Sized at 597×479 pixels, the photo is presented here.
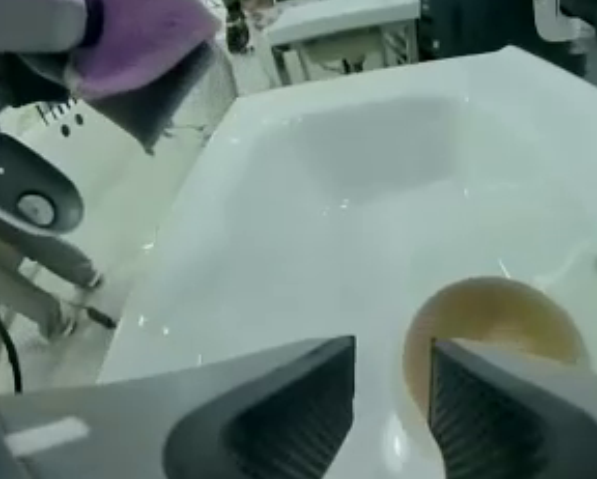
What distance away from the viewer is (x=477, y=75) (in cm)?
30.1

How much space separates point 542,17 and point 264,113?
1.273m

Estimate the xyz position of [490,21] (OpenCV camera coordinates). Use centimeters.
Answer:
(70.3, -84.6, 87.4)

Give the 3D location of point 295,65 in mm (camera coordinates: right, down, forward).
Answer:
(-34, -567, 955)

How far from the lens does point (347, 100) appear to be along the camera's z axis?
0.334 metres

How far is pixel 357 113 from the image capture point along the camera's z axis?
0.318 meters

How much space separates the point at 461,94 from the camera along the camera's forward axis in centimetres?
28.4

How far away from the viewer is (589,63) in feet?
2.830

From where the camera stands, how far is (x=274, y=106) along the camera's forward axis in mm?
372

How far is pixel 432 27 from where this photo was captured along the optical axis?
3.454ft

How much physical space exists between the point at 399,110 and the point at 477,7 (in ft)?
3.503

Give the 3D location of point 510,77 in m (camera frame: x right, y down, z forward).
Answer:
(0.244, -0.190, 0.280)

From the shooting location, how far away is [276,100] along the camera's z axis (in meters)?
0.383

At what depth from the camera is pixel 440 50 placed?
1073 mm
